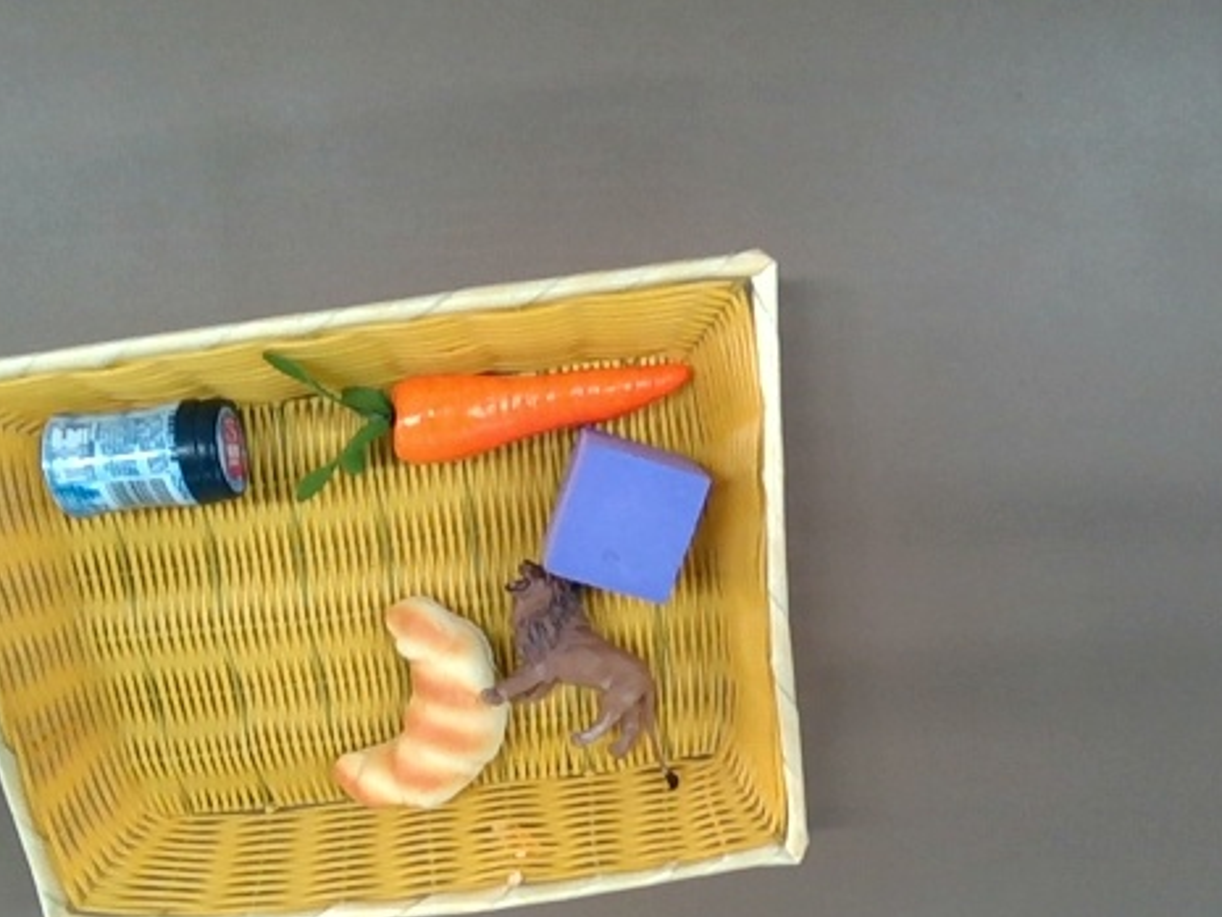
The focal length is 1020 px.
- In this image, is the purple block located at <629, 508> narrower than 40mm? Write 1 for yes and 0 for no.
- 0
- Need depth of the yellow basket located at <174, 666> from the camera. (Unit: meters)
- Roughly 0.532m.
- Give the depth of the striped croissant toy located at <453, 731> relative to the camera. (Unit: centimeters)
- It's 51.3cm away.
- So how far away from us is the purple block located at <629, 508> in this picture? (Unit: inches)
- Its depth is about 17.9in.
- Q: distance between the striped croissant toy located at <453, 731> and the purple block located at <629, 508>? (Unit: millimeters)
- roughly 150mm
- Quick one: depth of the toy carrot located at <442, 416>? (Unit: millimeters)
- That's 465mm.
